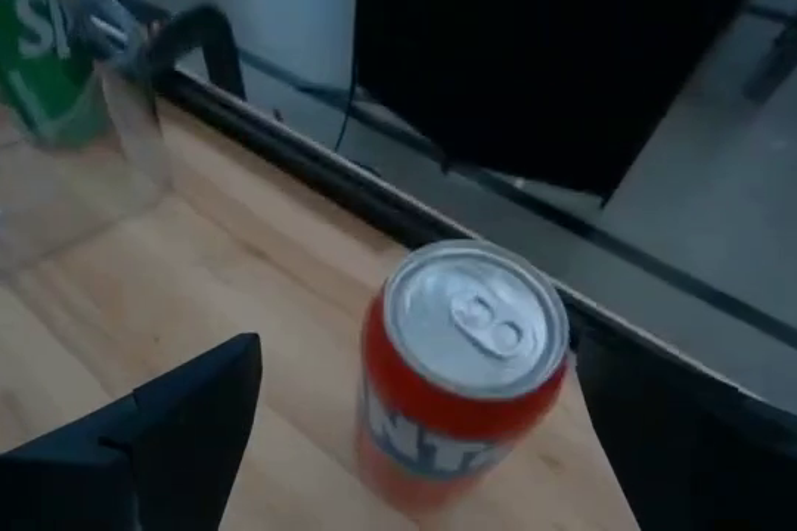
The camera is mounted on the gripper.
Prompt: Were the two exactly the same model, which would appear tinier in this gripper's view, the red soda can at (467, 329) or the green can at (14, 30)?
Response: The green can.

Prompt: If the picture stays fixed, which way must the frame move to put the green can at (14, 30) in the centre, right or left?
Response: Left.

Prompt: If we want the green can at (14, 30) and the red soda can at (467, 329) less likely to touch, which way should the green can at (14, 30) be nudged sideways in the picture, left or right?
Response: Left.

Prompt: Suppose a laser rangefinder on the camera measures both. Which reflection returns sooner, the red soda can at (467, 329) or the green can at (14, 30)?
Response: The red soda can.

